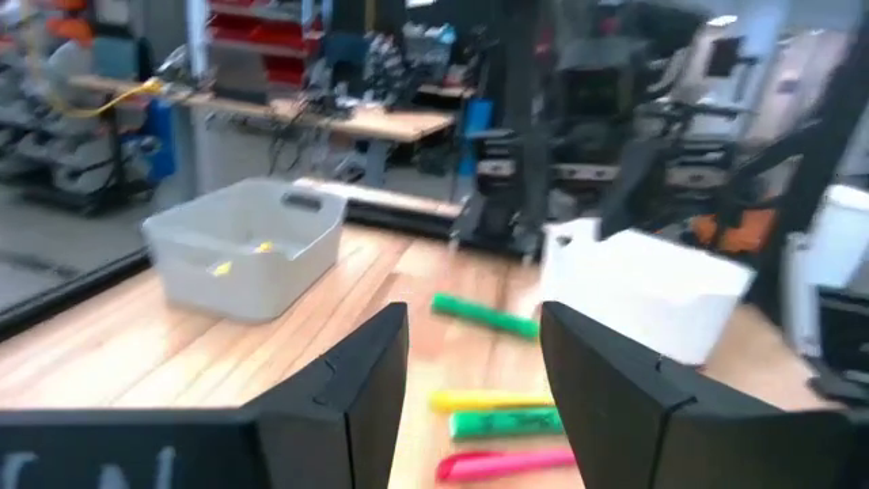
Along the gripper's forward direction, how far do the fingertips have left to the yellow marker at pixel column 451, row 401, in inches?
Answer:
7.4 inches
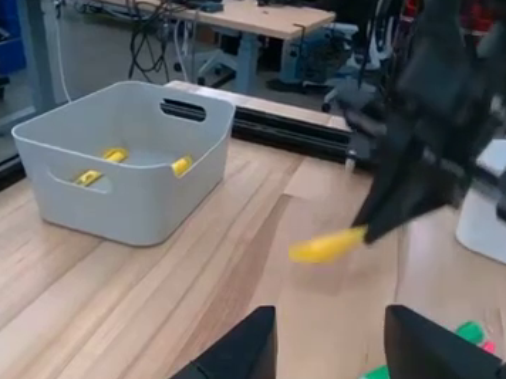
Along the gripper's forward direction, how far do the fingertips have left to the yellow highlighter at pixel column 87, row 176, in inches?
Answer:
10.6 inches
